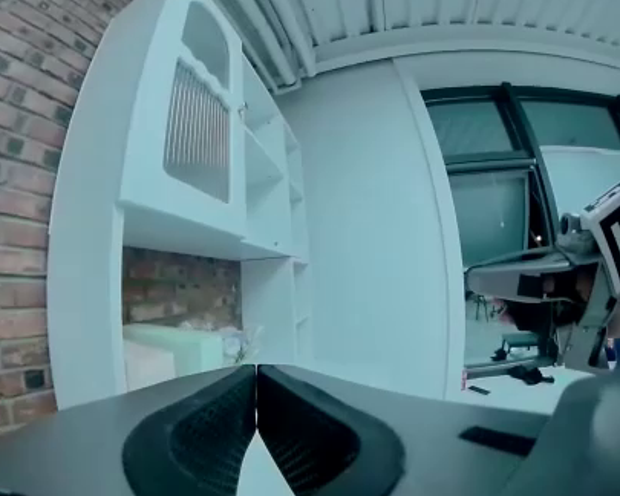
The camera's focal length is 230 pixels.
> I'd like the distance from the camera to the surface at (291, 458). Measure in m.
Close to 0.08 metres.
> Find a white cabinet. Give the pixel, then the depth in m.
(94, 242), 0.20 metres
